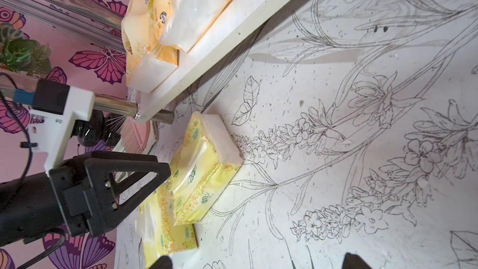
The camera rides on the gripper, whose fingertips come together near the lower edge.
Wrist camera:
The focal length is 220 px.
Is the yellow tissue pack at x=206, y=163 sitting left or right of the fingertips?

left

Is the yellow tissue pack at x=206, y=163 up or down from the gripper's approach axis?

down

